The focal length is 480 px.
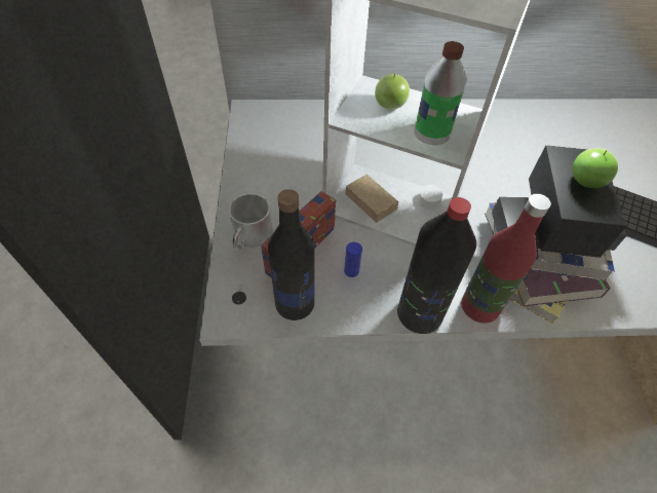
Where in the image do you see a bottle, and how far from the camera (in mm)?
(504, 264), 758 mm

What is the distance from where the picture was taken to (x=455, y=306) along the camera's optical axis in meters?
0.924

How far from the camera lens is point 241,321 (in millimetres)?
893

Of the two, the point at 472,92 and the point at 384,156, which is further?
the point at 472,92

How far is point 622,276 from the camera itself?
975 millimetres

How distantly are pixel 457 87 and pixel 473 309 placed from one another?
397mm

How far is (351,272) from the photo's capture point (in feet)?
3.093

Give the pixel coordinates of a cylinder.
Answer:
[352, 259]

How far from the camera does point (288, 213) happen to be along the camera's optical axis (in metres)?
0.685

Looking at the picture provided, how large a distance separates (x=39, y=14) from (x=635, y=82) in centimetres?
138.6

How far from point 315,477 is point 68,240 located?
3.075 ft

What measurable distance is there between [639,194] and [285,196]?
89.8 cm

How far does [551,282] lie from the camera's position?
890mm

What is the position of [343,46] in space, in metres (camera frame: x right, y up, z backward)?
(0.025, 0.329, -0.787)

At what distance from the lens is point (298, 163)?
1.146m

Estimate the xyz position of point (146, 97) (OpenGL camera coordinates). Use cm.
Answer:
(-42.2, 34.6, -110.7)

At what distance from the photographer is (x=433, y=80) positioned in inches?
29.18

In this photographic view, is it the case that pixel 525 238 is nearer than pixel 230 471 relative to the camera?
Yes

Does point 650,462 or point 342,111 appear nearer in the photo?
point 342,111
